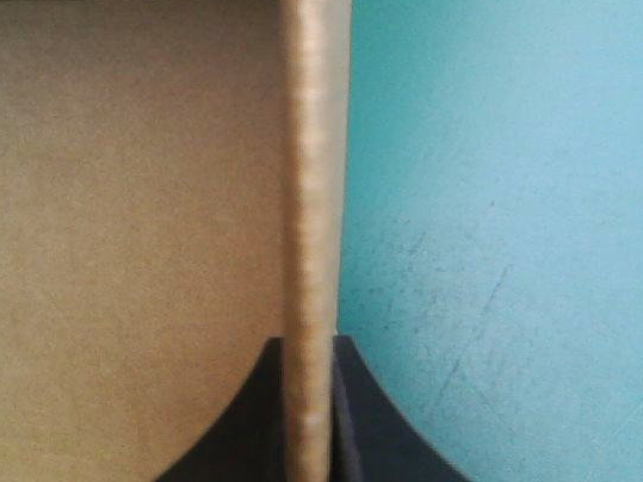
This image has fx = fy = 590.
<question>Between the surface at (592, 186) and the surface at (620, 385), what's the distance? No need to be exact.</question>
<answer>Approx. 4in.</answer>
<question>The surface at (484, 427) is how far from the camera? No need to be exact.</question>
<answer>Approx. 12in.</answer>
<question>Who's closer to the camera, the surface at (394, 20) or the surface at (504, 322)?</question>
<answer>The surface at (504, 322).</answer>
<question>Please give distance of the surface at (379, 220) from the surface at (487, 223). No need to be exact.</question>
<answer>Approx. 2in.</answer>
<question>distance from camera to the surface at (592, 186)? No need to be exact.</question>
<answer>Approx. 13in.</answer>
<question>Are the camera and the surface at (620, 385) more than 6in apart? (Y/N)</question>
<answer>Y.</answer>
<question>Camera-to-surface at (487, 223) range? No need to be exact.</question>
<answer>Approx. 13in.</answer>
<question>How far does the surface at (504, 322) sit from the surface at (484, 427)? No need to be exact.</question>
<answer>Approx. 2in.</answer>
